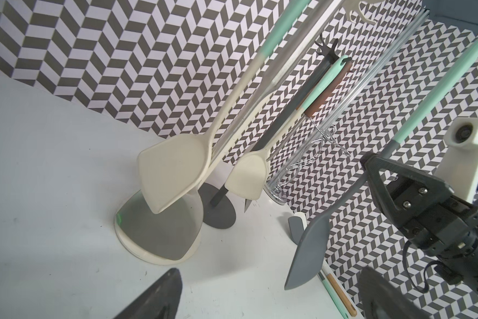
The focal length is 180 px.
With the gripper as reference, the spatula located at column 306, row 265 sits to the right.
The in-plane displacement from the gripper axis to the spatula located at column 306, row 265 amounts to 0.059 metres right and 0.132 metres down.
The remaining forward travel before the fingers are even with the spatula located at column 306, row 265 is 0.103 metres.
